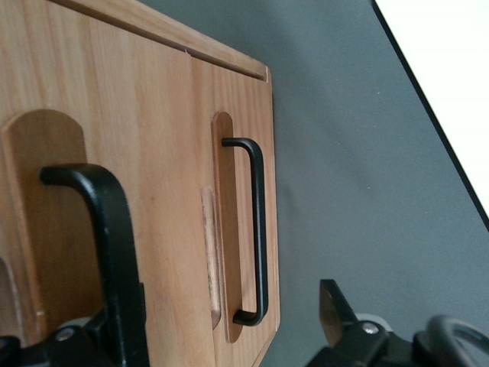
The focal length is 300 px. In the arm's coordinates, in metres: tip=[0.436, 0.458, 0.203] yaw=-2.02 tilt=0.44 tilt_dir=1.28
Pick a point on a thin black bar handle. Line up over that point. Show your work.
Thin black bar handle: at (101, 190)
Where the gripper would land: (319, 193)
Offset right in the image ≈ -0.021 m
Offset up in the image ≈ 0.061 m
Image right, in the arm's axes = (cos(yaw), sin(yaw)) = (cos(-2.02), sin(-2.02)) = (-0.434, -0.901)
Image up, in the arm's axes = (-sin(yaw), cos(yaw)) = (0.901, -0.434)
Move = offset right × image right + offset up × image up = -0.021 × (-0.434, -0.901) + 0.061 × (0.901, -0.434) = (0.064, -0.008) m
Target = tip + move = (0.436, 0.458) + (0.064, -0.008) = (0.500, 0.450) m
Distance to move = √(0.064² + (-0.008)²) = 0.064 m
Already lined up (within 0.02 m)? 0.064 ≥ 0.02, so no
